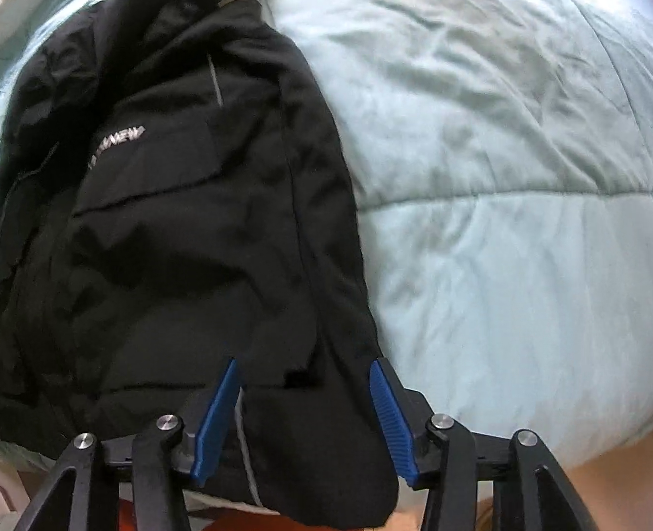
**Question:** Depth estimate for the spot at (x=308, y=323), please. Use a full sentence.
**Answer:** The range from the camera to the spot at (x=308, y=323) is 0.186 m.

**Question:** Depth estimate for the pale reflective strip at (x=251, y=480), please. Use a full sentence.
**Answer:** The range from the camera to the pale reflective strip at (x=251, y=480) is 0.142 m.

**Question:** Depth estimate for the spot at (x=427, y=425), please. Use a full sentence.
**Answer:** The range from the camera to the spot at (x=427, y=425) is 0.071 m.

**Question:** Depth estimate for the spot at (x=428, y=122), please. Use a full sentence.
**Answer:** The range from the camera to the spot at (x=428, y=122) is 0.229 m.

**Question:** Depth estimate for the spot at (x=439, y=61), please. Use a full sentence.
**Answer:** The range from the camera to the spot at (x=439, y=61) is 0.233 m.

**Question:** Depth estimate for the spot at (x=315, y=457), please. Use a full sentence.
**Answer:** The range from the camera to the spot at (x=315, y=457) is 0.146 m.

